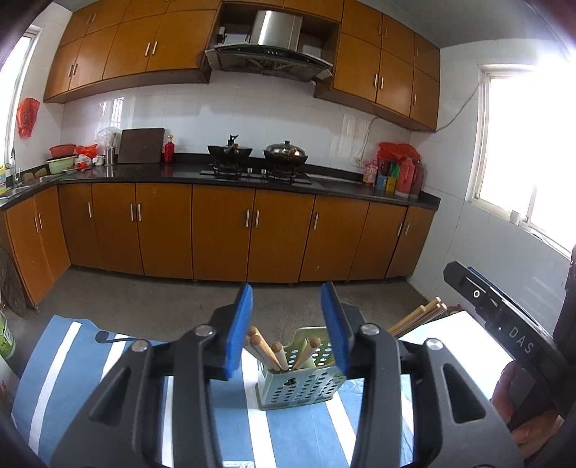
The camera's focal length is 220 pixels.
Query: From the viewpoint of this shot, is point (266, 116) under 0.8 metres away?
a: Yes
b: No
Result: b
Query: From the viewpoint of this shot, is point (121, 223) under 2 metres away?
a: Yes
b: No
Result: a
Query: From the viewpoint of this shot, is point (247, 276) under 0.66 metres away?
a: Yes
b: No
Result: b
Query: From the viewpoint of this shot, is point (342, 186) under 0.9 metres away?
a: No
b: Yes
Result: a
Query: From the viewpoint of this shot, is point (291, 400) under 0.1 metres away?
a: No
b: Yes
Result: a
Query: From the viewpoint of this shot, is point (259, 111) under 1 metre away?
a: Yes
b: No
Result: b
